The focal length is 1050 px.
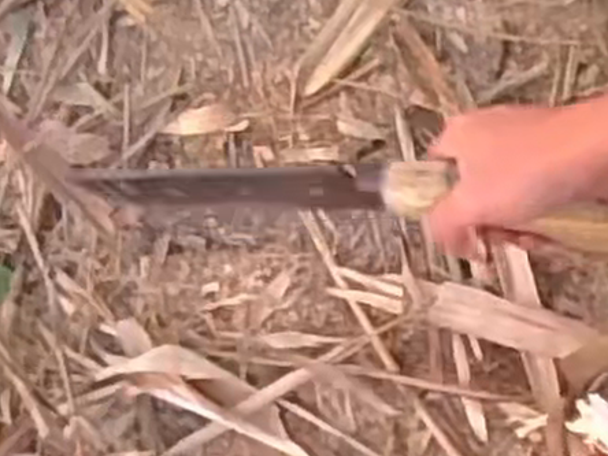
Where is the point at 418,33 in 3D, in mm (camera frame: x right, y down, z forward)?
(94, -160, 857)

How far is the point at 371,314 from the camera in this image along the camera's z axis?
75.6 cm

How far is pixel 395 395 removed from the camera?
730mm

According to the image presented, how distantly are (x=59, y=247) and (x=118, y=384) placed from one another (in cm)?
16.2

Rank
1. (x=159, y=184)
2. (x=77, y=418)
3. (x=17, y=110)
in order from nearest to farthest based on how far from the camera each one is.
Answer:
1. (x=159, y=184)
2. (x=77, y=418)
3. (x=17, y=110)

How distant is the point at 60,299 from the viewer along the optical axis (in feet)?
2.756

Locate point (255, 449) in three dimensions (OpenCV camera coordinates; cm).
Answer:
(-3.4, 15.4, 73.8)

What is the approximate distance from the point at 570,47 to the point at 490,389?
10.82 inches

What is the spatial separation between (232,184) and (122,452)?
0.243 metres

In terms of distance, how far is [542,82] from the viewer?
2.671 ft

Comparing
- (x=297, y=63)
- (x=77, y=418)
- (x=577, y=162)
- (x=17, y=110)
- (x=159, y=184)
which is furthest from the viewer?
(x=17, y=110)

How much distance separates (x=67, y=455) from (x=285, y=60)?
0.365m

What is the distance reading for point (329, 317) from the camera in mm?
778

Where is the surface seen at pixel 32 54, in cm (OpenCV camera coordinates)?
(-26.7, -17.0, 101.2)

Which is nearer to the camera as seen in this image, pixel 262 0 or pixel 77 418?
pixel 77 418

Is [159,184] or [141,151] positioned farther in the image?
[141,151]

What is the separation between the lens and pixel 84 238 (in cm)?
87.2

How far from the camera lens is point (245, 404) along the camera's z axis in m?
0.749

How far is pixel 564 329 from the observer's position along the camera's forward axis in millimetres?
716

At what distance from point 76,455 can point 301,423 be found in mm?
173

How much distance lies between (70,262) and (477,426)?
0.365 meters

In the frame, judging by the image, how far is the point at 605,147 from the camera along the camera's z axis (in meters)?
0.510

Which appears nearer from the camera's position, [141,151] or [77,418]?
[77,418]
